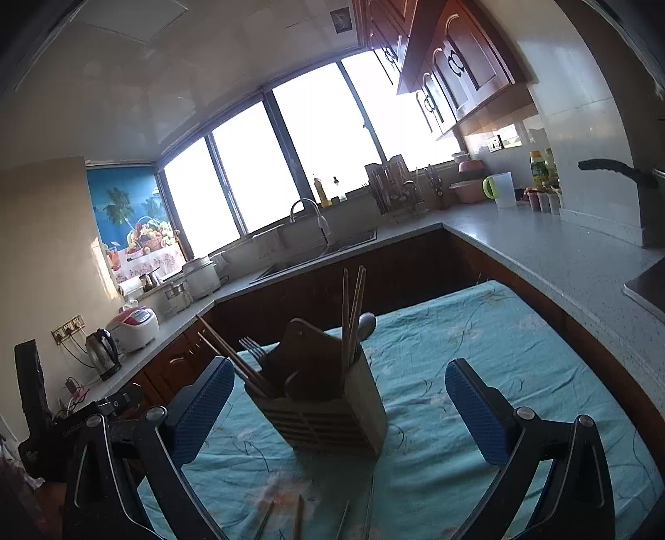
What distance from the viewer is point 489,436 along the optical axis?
0.064 m

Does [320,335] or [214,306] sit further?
[214,306]

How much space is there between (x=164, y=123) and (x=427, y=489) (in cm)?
254.1

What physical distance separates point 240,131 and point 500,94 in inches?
79.42

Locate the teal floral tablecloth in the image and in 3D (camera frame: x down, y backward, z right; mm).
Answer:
(478, 345), at (104, -386, 243)

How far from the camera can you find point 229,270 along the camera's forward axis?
204.5cm

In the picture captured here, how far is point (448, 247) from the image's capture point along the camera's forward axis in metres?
1.188

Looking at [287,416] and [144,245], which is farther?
[144,245]

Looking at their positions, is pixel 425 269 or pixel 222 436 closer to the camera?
pixel 222 436

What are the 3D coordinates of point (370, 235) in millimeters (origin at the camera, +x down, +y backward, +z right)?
(-291, -1482, 193)

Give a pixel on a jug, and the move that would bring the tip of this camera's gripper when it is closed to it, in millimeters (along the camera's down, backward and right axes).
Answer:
[503, 188], offset (-479, -805, 759)

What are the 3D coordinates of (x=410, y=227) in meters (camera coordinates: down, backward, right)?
(-0.304, -1.289, 0.385)

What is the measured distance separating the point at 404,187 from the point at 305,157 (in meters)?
0.876

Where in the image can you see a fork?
(254, 347)

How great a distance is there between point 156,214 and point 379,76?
2312 millimetres

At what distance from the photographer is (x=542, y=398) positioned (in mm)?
227

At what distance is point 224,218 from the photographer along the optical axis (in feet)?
6.891

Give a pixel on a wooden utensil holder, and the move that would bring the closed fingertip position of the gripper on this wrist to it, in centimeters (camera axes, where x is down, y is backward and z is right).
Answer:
[328, 411], offset (10.1, -12.6, -1.1)

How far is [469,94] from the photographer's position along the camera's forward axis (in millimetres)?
733

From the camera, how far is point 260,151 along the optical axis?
6.153 ft

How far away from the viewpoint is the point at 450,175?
1.446 metres
